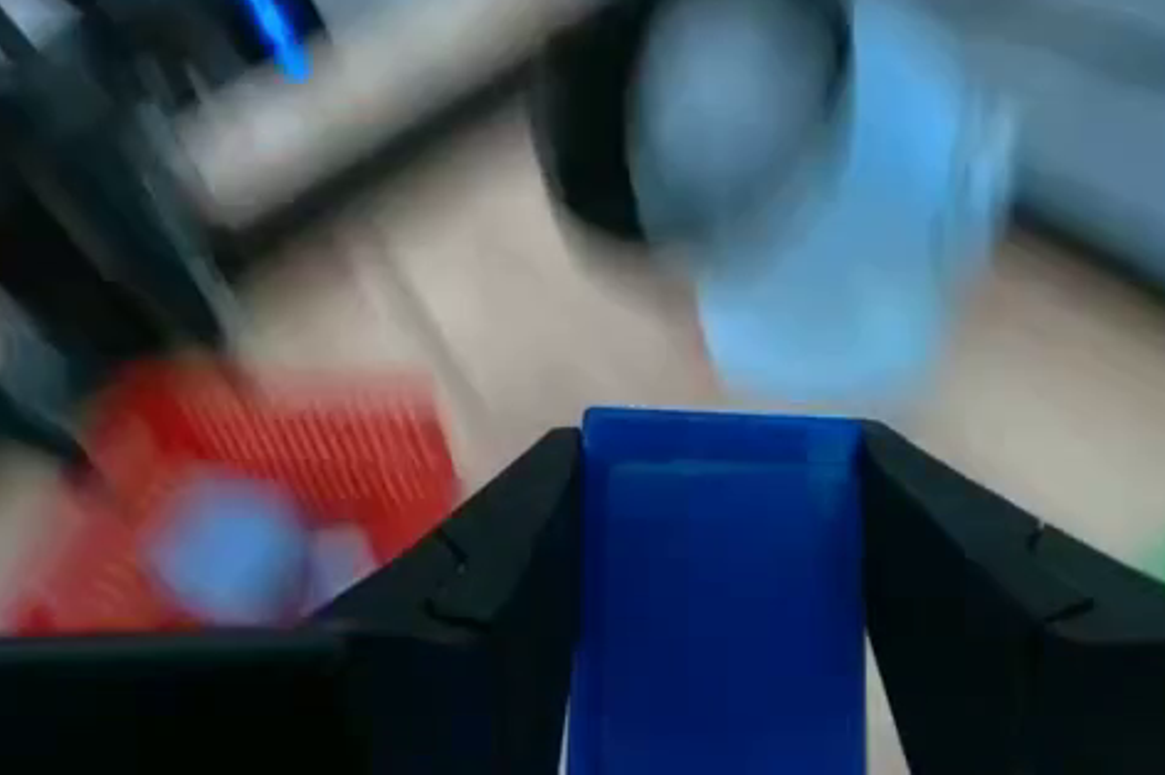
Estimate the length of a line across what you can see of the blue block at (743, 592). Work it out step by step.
Physical size ≈ 3.1 cm
Edge pixels: (583, 592), (860, 592)
Size in pixels = 860 − 583 = 277 px
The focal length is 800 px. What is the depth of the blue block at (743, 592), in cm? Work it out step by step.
Distance = focal length × physical size ÷ size in pixels = 800 × 3.1 ÷ 277 = 9.0 cm
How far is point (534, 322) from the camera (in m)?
0.398
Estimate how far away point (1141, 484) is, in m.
0.286
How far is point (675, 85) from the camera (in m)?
0.238
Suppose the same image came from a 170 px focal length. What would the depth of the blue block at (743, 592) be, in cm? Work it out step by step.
Distance = focal length × physical size ÷ size in pixels = 170 × 3.1 ÷ 277 = 1.9 cm
